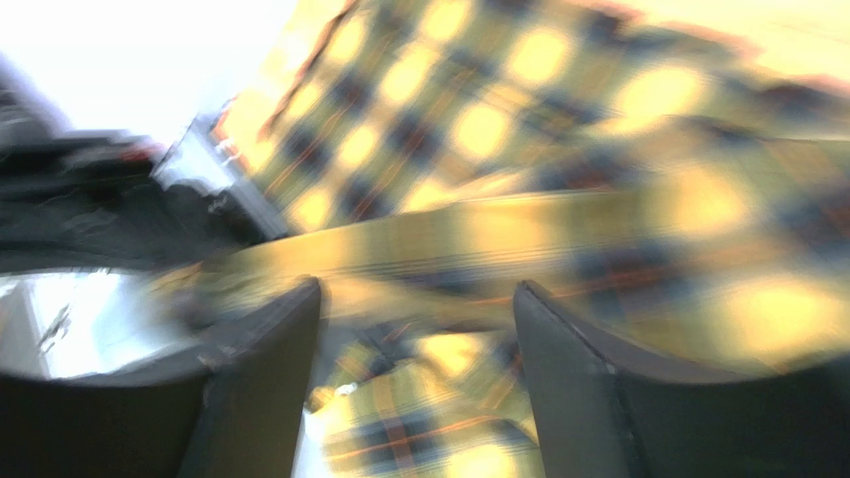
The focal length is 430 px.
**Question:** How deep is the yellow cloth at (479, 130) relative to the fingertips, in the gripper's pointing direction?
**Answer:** Still 0.310 m.

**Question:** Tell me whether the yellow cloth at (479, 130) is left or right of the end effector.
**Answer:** Right for the yellow cloth at (479, 130).

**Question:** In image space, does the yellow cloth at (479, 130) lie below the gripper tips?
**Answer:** No.

